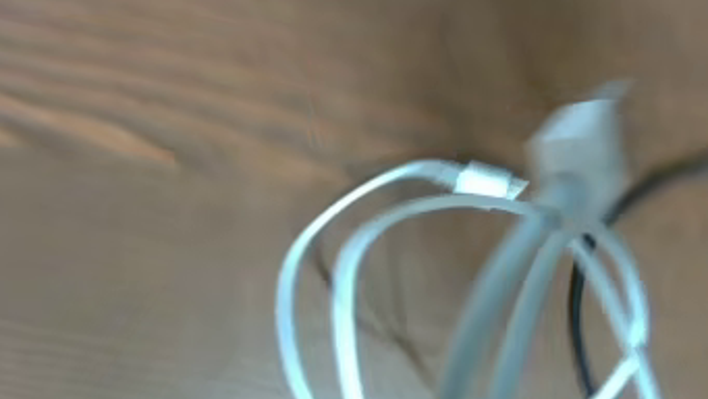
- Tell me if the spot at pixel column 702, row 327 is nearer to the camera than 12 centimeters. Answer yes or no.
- no
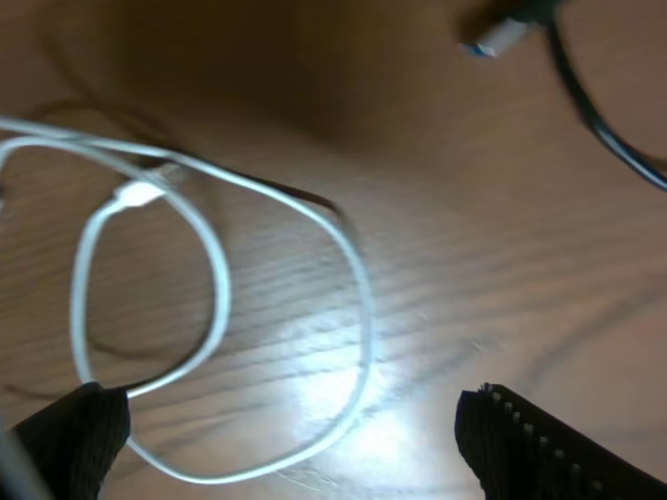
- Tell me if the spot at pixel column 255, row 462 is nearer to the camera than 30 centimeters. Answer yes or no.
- yes
